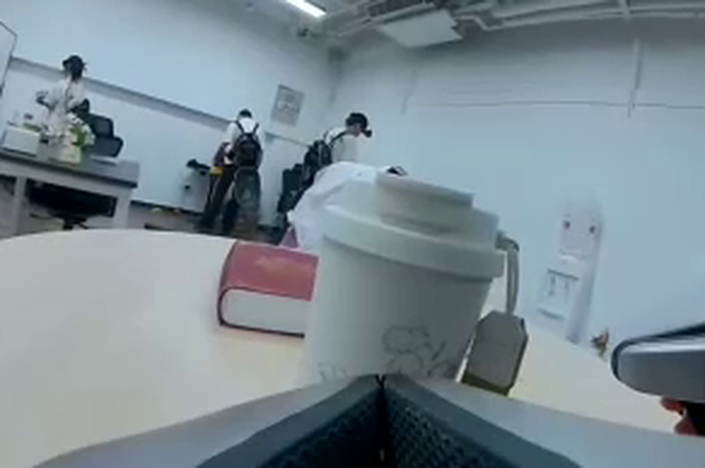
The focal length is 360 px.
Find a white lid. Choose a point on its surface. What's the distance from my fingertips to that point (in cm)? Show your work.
Where the fingertips would meet: pixel (402, 367), depth ≈ 11.0 cm
White lid: pixel (401, 220), depth ≈ 14.4 cm
Forward = object depth - fingertip depth = 14.4 - 11.0 = 3.4 cm
Right of the fingertips ≈ 0.2 cm
Down from the fingertips ≈ -4.5 cm
Straight-line distance = √(forward² + right² + down²) = √(3.4² + 0.2² + (-4.5)²) = 5.6 cm
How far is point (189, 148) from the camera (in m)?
4.734
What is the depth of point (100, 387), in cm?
22.3
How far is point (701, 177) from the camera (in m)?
2.143
